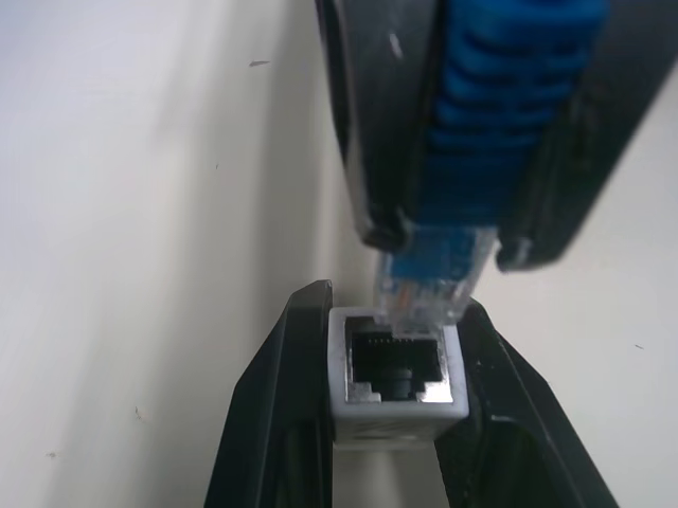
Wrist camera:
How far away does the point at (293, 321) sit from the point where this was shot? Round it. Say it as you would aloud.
seven centimetres
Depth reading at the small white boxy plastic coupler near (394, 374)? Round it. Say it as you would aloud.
seven centimetres
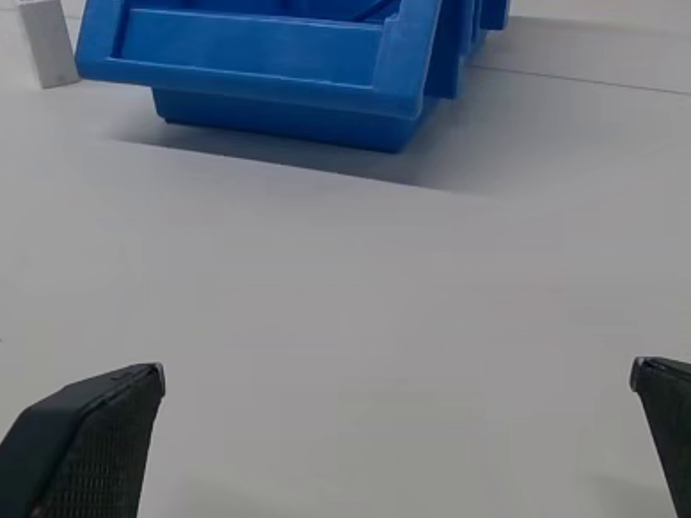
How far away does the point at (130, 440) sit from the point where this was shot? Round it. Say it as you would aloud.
nine centimetres
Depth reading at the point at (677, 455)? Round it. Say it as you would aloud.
nine centimetres
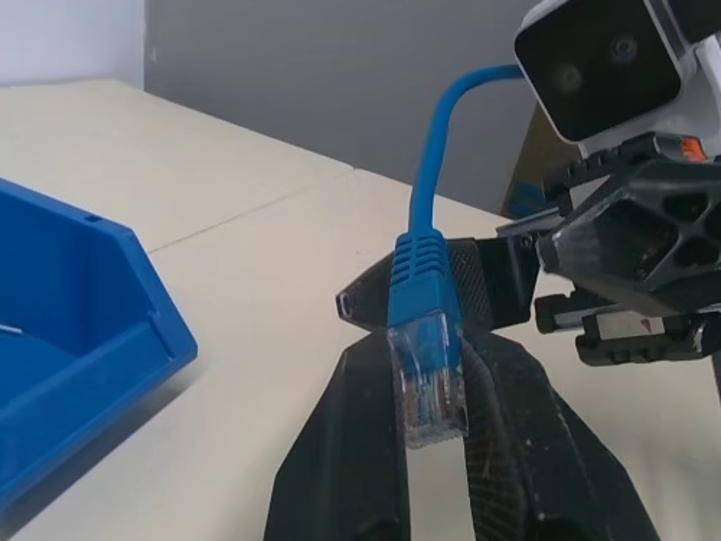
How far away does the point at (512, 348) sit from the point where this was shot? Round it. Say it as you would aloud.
eight centimetres
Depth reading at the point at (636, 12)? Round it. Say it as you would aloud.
fifteen centimetres
